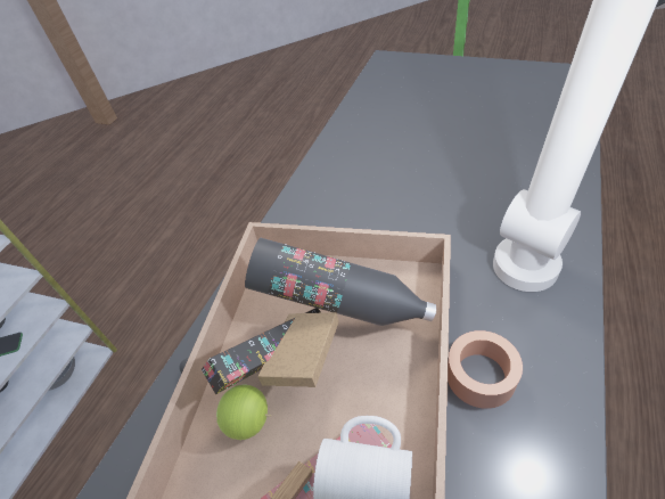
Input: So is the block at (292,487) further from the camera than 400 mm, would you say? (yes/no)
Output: Yes.
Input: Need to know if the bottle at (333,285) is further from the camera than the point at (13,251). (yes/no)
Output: No.
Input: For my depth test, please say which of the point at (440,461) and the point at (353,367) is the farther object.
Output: The point at (353,367).
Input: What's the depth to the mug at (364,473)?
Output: About 532 mm.
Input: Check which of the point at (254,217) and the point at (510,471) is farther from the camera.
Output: The point at (254,217).
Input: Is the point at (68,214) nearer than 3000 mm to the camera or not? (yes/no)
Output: Yes.
